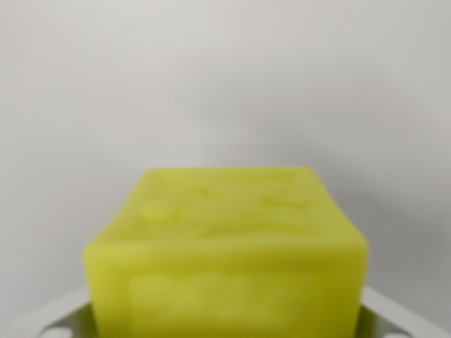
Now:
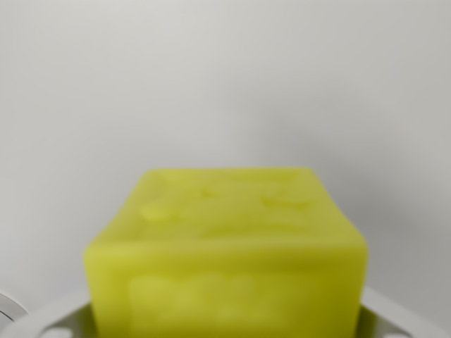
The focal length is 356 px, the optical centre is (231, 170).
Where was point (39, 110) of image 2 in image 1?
out of view
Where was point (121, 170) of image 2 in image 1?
[56, 231]
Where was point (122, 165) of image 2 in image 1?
[57, 225]
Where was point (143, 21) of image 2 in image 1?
out of view
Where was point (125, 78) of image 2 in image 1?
[54, 84]
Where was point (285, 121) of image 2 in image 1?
[322, 153]
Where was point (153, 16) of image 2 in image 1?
out of view
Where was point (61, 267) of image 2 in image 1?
out of view
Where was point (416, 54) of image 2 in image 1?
out of view
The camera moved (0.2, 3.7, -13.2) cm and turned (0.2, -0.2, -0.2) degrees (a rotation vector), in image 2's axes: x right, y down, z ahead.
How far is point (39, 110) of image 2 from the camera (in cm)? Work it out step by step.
In image 1: out of view, so can't triangulate
Estimated depth ≈ 33.1 cm
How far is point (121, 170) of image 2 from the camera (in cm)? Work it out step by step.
In image 1: (56, 231)
Lens distortion: small
With the camera's turn undone = (56, 231) rotated by (-0.2, 0.2, 0.2) degrees = (57, 232)
Shift in x = 57 − 121 = -64 px
Pixels from centre = 57 − 231 = -174 px
Depth = (focal length × move right − pixels from centre × move ahead) / shift = (356 × 0.2 − (-174) × (-13.2)) / (-64) = (71.2 − 2296.8) / (-64) = -2225.6 / (-64) = 34.8 cm
